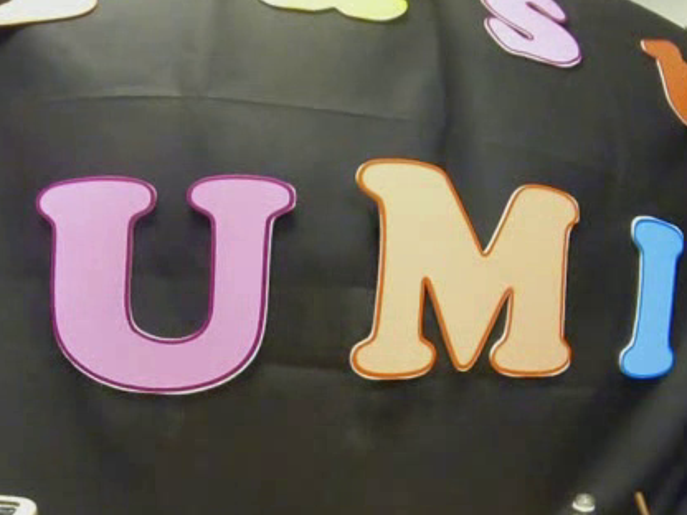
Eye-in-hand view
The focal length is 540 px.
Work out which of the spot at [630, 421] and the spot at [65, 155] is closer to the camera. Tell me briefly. The spot at [65, 155] is in front.
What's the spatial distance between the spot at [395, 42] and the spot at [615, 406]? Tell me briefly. approx 0.677 metres
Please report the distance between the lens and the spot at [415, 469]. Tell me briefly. Somewhere near 0.625 metres.
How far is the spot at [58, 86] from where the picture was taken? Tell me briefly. It's roughly 0.599 metres from the lens.
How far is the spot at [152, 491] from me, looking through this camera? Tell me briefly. Around 0.544 metres.
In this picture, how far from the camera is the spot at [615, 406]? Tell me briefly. It's about 0.714 metres away.
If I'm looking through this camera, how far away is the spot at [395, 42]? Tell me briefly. That's 0.709 metres.
